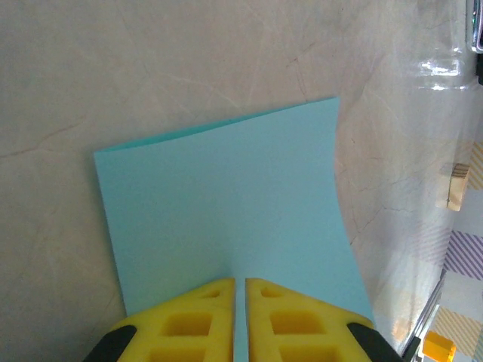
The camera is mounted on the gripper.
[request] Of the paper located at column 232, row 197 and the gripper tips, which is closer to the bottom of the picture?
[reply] The gripper tips.
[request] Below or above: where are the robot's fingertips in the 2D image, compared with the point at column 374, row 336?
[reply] Above.
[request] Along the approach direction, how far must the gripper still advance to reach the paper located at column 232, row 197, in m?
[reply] ~0.009 meters.
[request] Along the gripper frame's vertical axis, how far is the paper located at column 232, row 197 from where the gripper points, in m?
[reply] Up by 0.030 meters.
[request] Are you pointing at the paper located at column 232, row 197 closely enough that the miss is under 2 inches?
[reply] Yep.
